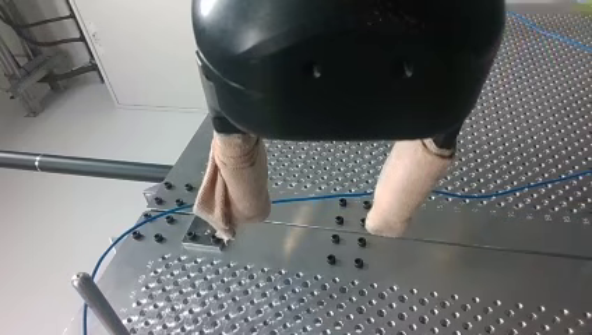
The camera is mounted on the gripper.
the point at (345, 282)–the point at (99, 302) distance (centimeters): 24.0
3D dist the point at (328, 170) to the point at (11, 116) (centimeters): 205.2
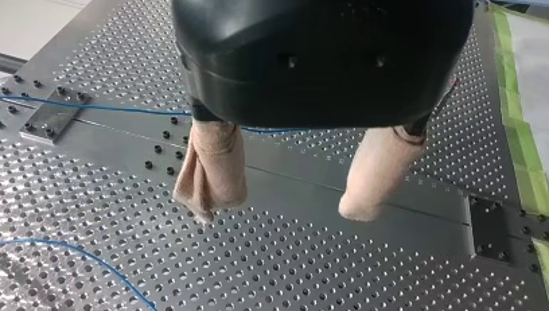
the point at (427, 216)–the point at (542, 193) distance (centimeters): 21.1
3D dist the point at (456, 102) to the point at (447, 221) (centimeters): 27.2
